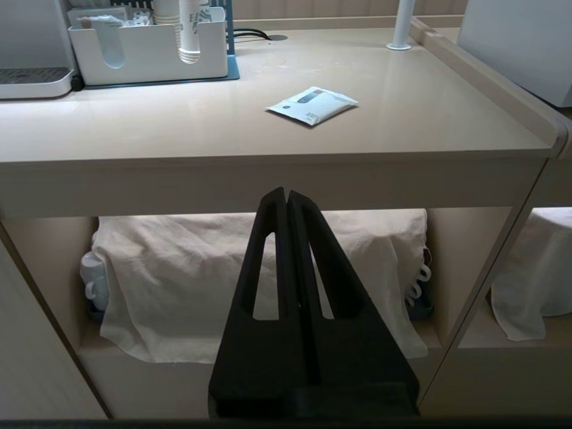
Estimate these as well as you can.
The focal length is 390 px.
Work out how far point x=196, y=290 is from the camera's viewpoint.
about 83.5 cm
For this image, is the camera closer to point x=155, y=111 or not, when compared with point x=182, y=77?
yes
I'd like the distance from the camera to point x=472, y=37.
about 81.8 cm
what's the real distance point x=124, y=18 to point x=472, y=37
about 67.8 cm
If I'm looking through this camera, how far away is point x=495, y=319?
about 93.8 cm
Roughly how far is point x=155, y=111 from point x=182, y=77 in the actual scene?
about 14.0 cm
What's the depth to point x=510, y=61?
about 71.7 cm
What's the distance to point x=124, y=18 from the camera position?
about 67.7 cm
